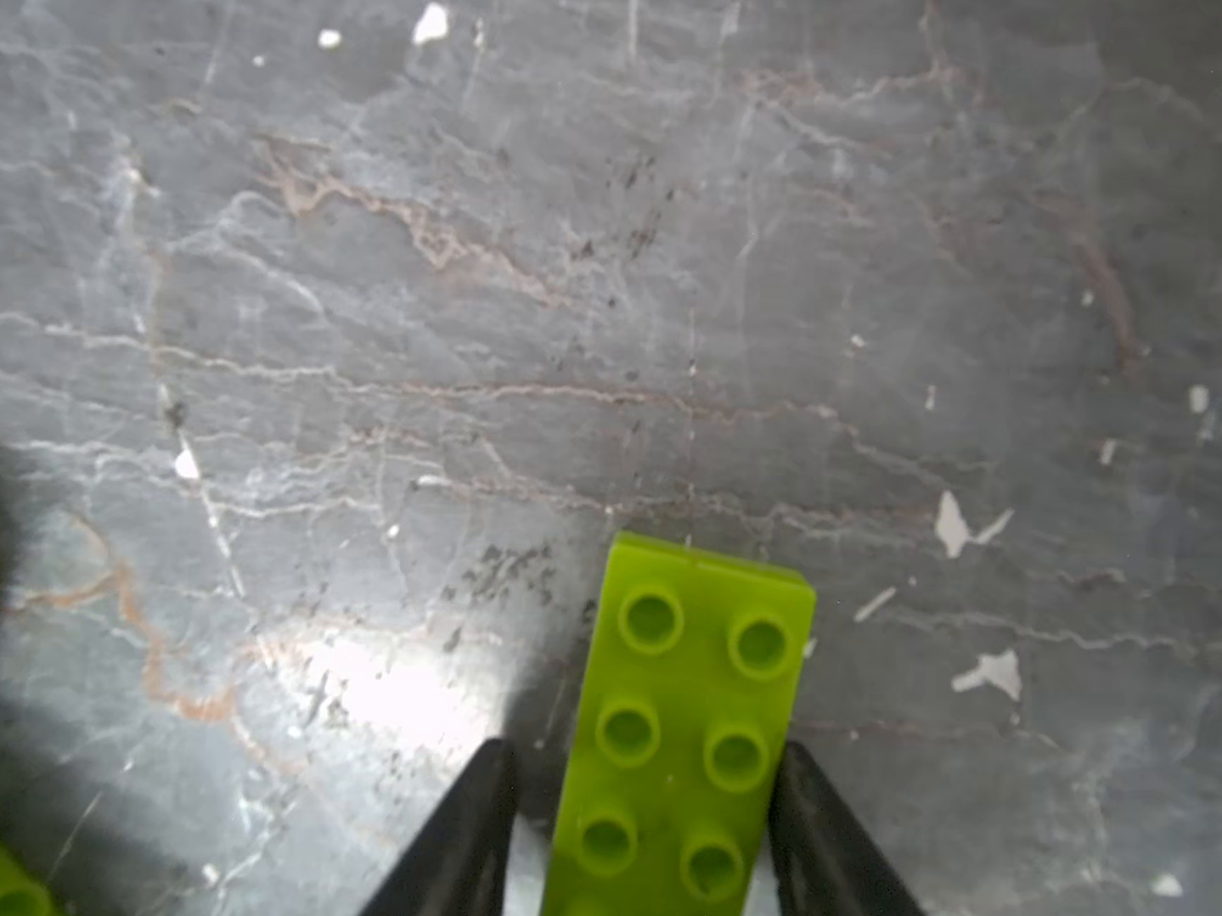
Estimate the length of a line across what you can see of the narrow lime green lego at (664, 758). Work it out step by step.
Physical span ≈ 2.9 cm
Opposite edges: (574, 739), (772, 782)
Apparent span = √((772 - 574)² + (782 - 739)²) = 203 px
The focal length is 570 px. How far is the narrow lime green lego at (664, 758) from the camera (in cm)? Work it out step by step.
Depth = focal length · physical span / apparent span = 570 · 2.9 / 203 = 8.1 cm
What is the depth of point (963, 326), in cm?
9.0
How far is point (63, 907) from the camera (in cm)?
10.2
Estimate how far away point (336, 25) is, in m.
0.090
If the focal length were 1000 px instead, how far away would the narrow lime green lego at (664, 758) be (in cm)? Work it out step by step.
Depth = focal length · physical span / apparent span = 1000 · 2.9 / 203 = 14.3 cm
